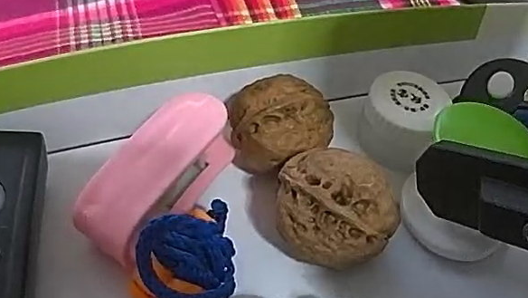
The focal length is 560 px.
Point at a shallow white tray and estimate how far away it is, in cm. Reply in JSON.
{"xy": [54, 71], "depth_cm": 13.7}
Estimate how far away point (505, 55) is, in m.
0.193
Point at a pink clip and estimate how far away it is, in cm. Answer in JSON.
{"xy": [152, 180], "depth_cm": 12.8}
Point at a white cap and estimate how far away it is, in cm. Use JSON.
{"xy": [403, 106], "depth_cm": 15.8}
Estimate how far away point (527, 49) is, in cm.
19.4
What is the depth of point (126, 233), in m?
0.123
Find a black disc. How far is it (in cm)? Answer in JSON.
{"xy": [507, 85], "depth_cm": 16.6}
